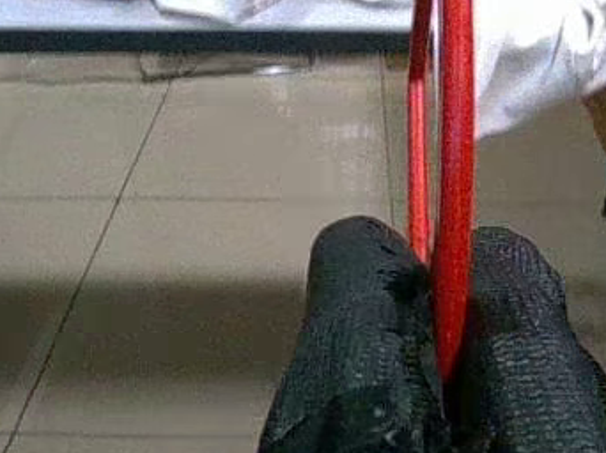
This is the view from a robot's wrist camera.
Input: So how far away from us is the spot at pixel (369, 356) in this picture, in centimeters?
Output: 6.2 cm
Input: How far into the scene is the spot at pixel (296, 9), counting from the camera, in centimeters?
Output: 38.0 cm
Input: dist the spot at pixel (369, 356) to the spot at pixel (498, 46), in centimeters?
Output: 32.1 cm
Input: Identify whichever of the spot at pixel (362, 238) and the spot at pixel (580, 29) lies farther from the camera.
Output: the spot at pixel (580, 29)
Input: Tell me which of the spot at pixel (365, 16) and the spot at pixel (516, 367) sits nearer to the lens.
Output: the spot at pixel (516, 367)
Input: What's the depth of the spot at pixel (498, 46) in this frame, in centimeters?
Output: 35.2 cm
